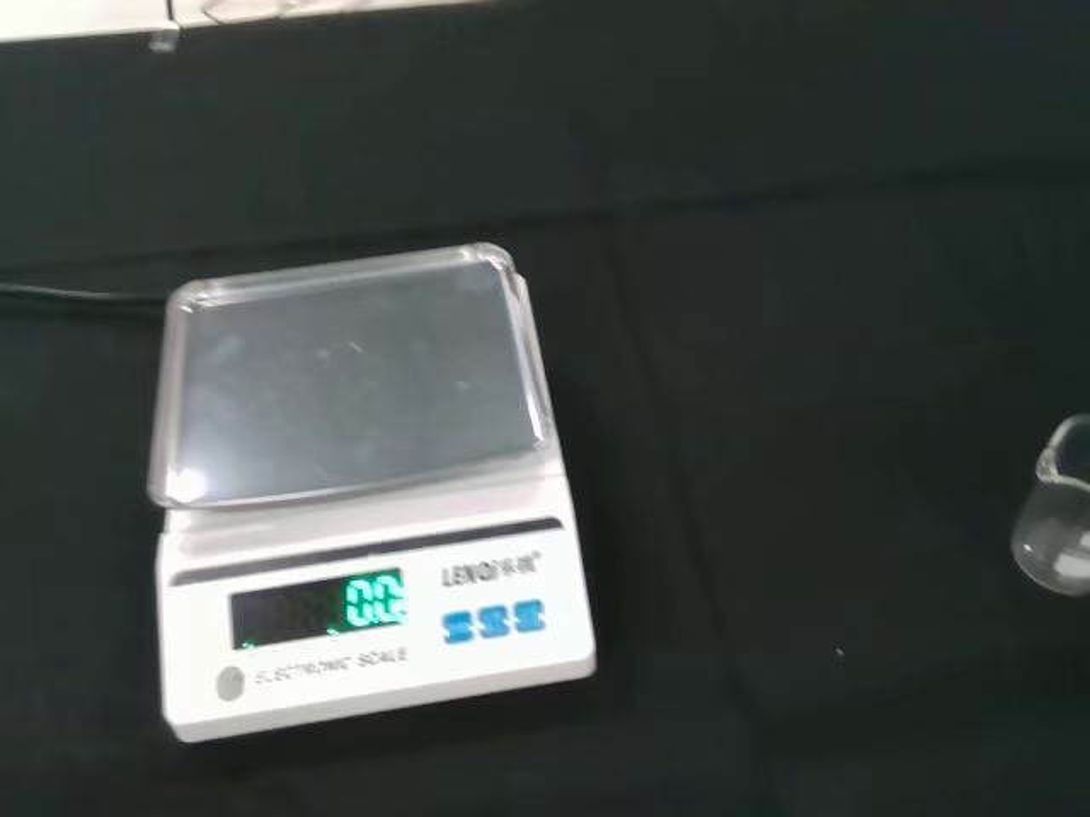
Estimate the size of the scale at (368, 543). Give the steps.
True size ≈ 18.2 cm
Opposite edges: (166, 516), (561, 454)
Apparent size = √((561 − 166)² + (516 − 454)²) = 400 px
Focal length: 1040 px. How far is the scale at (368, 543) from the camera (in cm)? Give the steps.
Distance = focal length × true size ÷ apparent size = 1040 × 18.2 ÷ 400 = 47.3 cm
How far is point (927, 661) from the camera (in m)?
0.487
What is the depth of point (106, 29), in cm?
92.4
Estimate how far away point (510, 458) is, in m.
0.485
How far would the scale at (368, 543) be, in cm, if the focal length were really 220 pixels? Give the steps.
Distance = focal length × true size ÷ apparent size = 220 × 18.2 ÷ 400 = 10.0 cm
